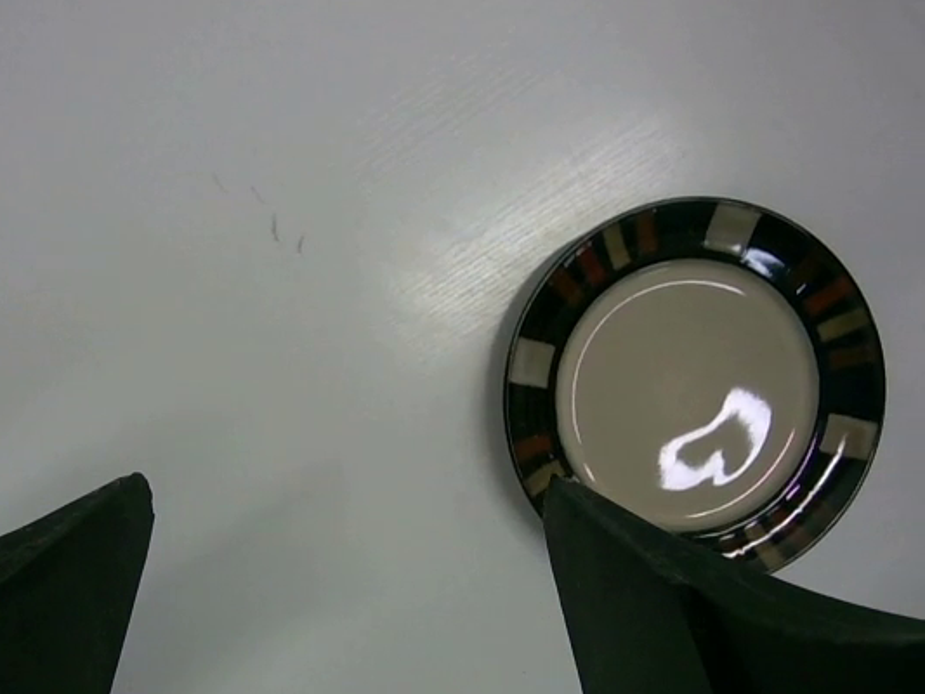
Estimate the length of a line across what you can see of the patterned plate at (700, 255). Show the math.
True size ≈ 21.8 cm
Edge pixels: (520, 325), (881, 419)
Size in pixels = √((881 − 520)² + (419 − 325)²) = 373 px
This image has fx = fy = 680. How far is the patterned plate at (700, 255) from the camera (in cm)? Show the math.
Depth = focal length × true size ÷ size in pixels = 680 × 21.8 ÷ 373 = 39.7 cm
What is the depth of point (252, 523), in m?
0.39
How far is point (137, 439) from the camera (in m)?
0.39
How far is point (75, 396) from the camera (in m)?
0.38
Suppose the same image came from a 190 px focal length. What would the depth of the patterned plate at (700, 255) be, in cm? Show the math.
Depth = focal length × true size ÷ size in pixels = 190 × 21.8 ÷ 373 = 11.1 cm
